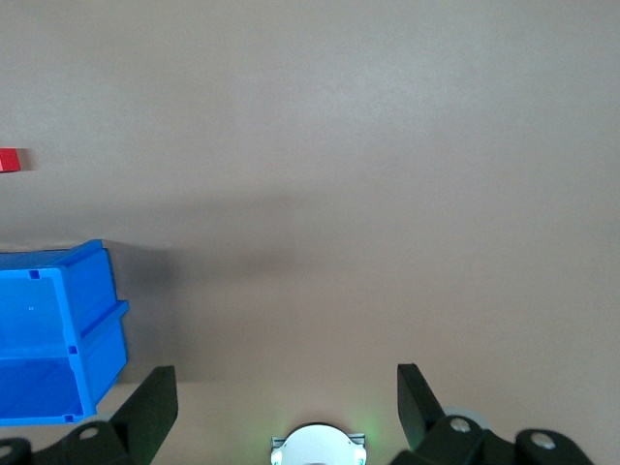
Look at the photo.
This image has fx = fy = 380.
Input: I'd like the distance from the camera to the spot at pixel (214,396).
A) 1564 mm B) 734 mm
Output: B
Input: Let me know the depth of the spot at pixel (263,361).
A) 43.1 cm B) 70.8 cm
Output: B
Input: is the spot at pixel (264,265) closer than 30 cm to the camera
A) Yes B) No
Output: B
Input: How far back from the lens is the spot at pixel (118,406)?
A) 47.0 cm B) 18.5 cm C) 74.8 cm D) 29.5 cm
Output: C
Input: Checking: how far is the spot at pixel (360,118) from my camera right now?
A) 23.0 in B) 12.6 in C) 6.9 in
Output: A
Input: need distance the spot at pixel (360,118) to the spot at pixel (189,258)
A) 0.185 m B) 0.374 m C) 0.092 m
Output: B
